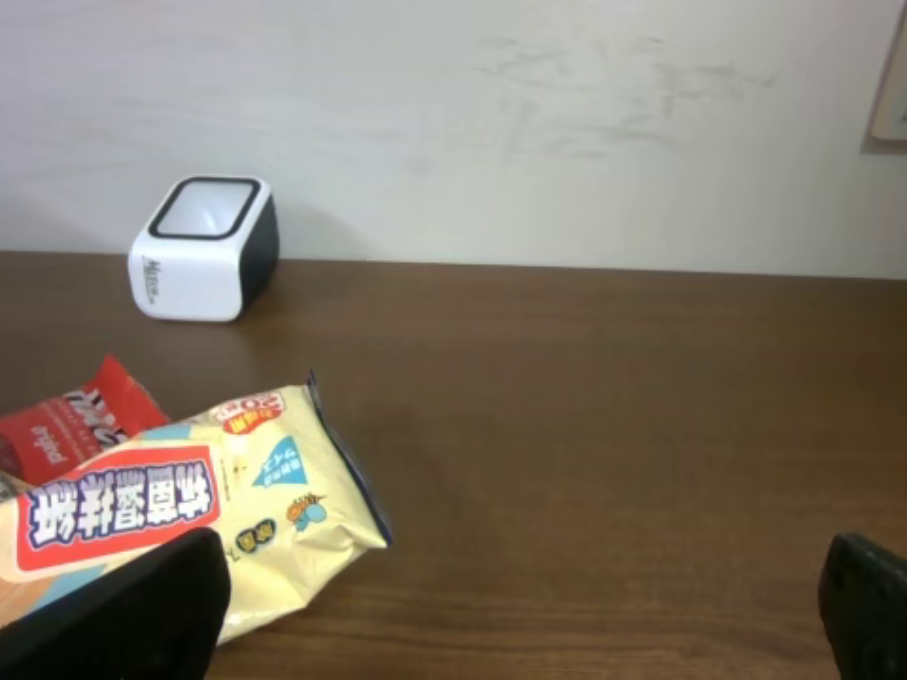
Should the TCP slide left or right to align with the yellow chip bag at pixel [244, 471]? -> Left
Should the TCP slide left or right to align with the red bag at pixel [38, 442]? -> Left
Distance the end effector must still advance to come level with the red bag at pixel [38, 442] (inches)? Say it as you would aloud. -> Seven inches
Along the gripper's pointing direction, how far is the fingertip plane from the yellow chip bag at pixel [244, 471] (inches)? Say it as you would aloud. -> Six inches
